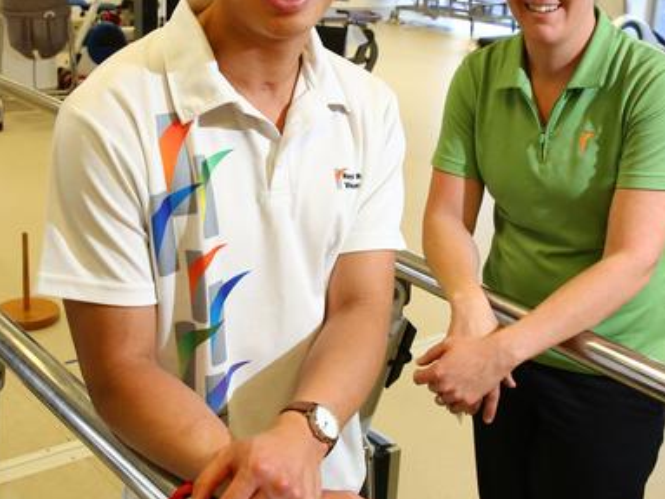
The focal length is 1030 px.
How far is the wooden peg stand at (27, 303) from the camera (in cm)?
369.7
